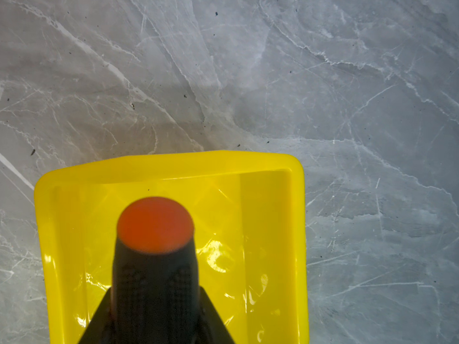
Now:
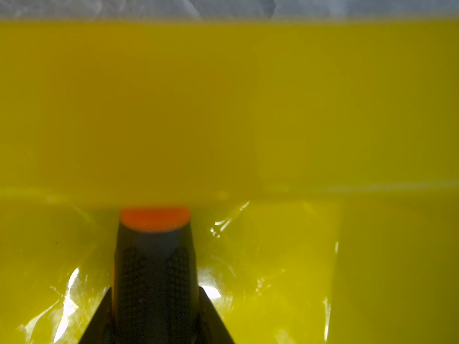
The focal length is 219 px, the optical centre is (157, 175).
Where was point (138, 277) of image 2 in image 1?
moved
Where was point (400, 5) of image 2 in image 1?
[252, 115]
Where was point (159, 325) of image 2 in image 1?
moved
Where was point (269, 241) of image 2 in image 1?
[214, 215]
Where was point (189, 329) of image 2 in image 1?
on the gripper
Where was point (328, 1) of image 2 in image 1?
[225, 115]
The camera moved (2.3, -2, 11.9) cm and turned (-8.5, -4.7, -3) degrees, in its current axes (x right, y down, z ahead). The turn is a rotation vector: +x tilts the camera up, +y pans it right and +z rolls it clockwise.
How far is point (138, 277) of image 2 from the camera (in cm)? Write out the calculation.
Match in image 1: it moved, so can't triangulate
Depth ≈ 6.7 cm
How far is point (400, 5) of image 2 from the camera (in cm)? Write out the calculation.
Match in image 1: (252, 115)
Lens distortion: small, but non-square pixels can throw off triangulation
Depth ≈ 8.7 cm
